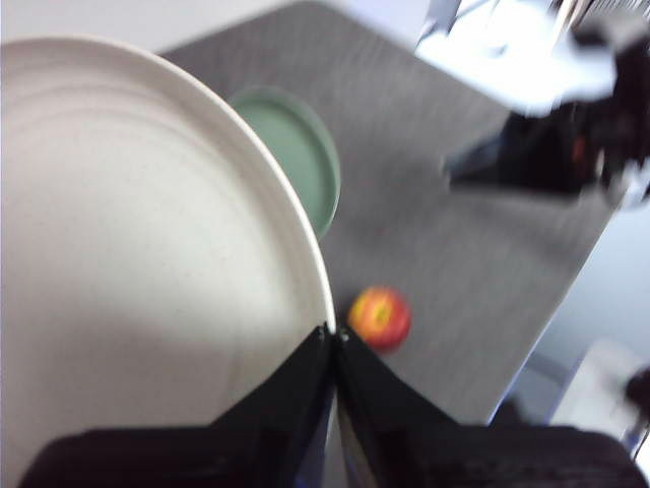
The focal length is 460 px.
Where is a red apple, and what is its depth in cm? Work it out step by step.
Position in the image: (380, 317)
Opposite edges: (359, 295), (403, 339)
Apparent size = √((403 - 359)² + (339 - 295)²) = 62 px
Physical size ≈ 6.7 cm
Distance = focal length × physical size / apparent size = 460 × 6.7 / 62 = 49.7 cm
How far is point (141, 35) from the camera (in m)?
0.781
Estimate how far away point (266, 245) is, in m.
0.153
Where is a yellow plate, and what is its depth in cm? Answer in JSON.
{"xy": [132, 254], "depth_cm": 16.4}
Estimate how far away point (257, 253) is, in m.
0.155
